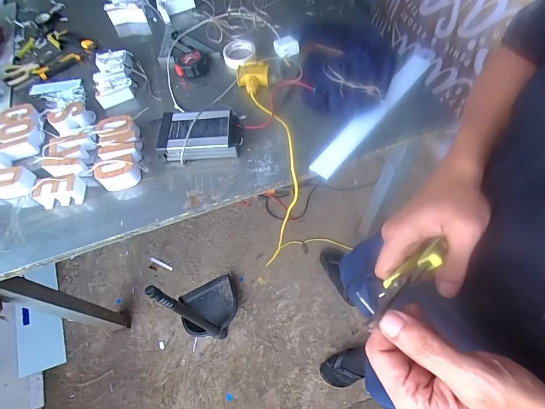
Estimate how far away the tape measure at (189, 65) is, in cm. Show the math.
Edges: (174, 64), (208, 64)
Real size ~ 9.6 cm
Apparent size = 208 - 174 = 34 px
Focal length ~ 320 px
Depth = focal length * real size / apparent size = 320 * 9.6 / 34 = 90.4 cm
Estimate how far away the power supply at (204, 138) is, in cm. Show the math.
Edges: (158, 138), (243, 132)
Real size ~ 19.8 cm
Apparent size = sqrt((243 - 158)**2 + (138 - 132)**2) = 85 px
Depth = focal length * real size / apparent size = 320 * 19.8 / 85 = 74.5 cm
